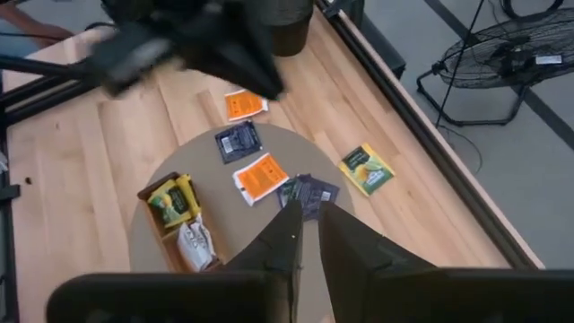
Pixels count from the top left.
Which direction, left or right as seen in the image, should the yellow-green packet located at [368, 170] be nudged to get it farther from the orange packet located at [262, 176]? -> Right.
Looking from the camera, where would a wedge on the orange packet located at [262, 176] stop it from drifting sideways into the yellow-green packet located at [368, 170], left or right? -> Right.
